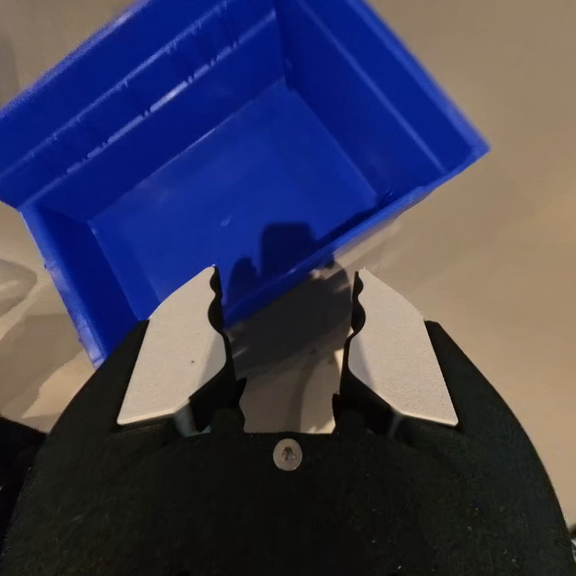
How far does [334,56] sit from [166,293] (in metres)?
0.242

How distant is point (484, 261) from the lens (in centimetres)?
20.7

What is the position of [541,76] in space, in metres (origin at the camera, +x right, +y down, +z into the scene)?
(0.224, -0.186, 0.213)

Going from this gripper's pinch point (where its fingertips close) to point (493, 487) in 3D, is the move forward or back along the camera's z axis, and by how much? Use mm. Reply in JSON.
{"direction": "back", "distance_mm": 96}

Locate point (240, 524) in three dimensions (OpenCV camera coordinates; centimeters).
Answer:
(-0.8, 3.9, 4.0)

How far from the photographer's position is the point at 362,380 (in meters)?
0.067

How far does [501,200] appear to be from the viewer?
0.686 feet

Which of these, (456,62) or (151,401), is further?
(456,62)

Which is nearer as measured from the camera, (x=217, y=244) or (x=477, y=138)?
(x=477, y=138)

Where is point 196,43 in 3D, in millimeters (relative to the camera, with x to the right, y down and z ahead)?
(-71, -189, 187)

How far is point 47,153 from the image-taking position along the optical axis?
195 mm

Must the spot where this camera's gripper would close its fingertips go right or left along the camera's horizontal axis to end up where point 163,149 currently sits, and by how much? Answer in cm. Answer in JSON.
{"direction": "left", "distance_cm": 12.5}

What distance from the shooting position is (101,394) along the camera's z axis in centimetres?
6.4

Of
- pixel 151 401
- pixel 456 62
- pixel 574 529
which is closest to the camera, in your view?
pixel 151 401

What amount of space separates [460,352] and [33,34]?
0.553 metres

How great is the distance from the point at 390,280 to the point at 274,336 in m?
0.118

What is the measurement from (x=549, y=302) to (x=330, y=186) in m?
0.206

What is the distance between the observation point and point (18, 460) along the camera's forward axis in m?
0.218

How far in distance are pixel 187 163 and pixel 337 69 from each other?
16.4cm

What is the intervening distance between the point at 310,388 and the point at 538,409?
7.09 inches

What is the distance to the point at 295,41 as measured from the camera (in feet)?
0.645

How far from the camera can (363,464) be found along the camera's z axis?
0.047m

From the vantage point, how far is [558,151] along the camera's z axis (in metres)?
0.206

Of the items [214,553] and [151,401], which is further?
[151,401]

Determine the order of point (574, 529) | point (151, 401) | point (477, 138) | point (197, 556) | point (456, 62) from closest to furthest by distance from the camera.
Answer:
1. point (197, 556)
2. point (151, 401)
3. point (477, 138)
4. point (574, 529)
5. point (456, 62)

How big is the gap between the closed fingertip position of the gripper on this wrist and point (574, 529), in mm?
290

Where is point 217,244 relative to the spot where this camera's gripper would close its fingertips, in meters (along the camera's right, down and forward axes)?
(-0.070, -0.034, 0.100)
